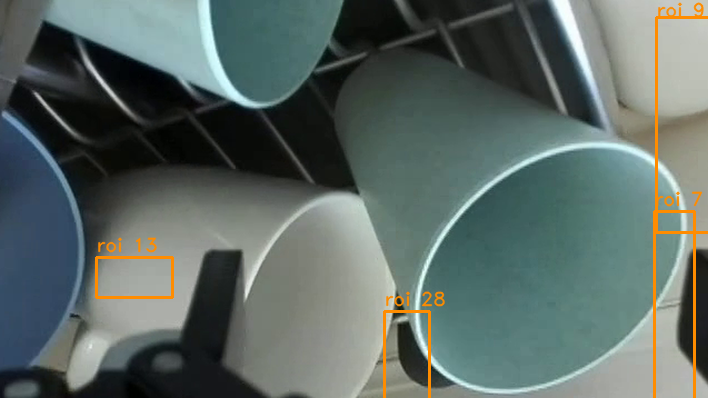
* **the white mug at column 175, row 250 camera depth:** 0.301 m.
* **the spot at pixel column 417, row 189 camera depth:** 0.243 m.
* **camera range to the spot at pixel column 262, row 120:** 0.361 m.
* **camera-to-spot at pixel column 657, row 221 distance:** 0.251 m.
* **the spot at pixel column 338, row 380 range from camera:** 0.367 m.
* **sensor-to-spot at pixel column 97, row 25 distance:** 0.220 m.
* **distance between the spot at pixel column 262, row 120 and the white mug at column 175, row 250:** 0.085 m.
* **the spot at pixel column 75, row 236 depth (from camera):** 0.307 m.
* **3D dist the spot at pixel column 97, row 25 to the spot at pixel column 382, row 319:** 0.185 m.
